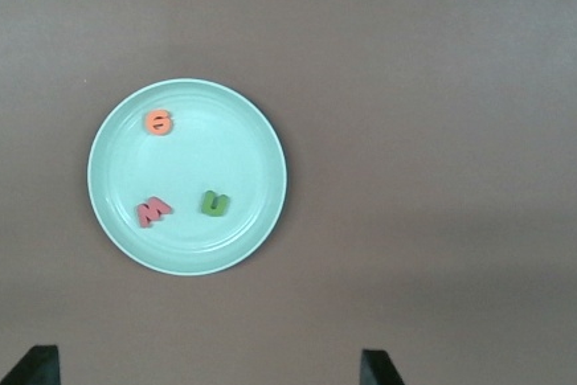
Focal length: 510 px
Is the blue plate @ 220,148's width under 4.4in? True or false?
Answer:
False
